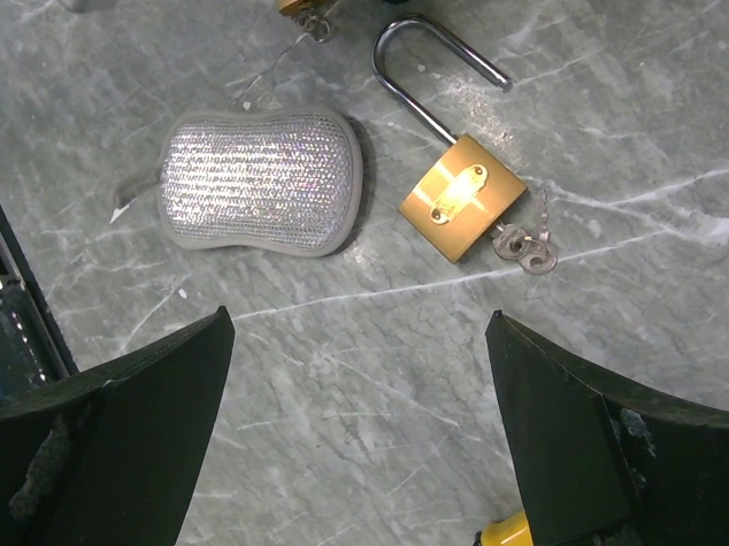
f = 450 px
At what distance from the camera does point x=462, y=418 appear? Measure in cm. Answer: ~26.3 centimeters
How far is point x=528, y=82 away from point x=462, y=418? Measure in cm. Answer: ~19.2 centimeters
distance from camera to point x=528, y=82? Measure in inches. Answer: ~9.4 inches
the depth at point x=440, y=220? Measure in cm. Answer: ~24.5 centimeters
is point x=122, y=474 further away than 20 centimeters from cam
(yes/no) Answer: no
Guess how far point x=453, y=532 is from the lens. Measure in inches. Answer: ~10.6 inches
